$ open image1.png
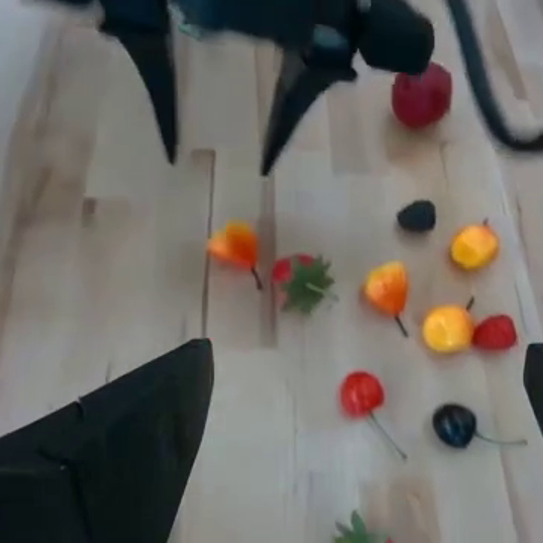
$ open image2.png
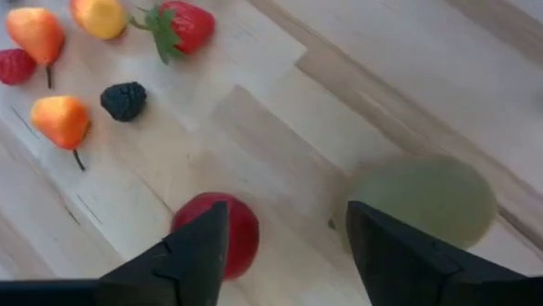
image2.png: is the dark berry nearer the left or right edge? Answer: left
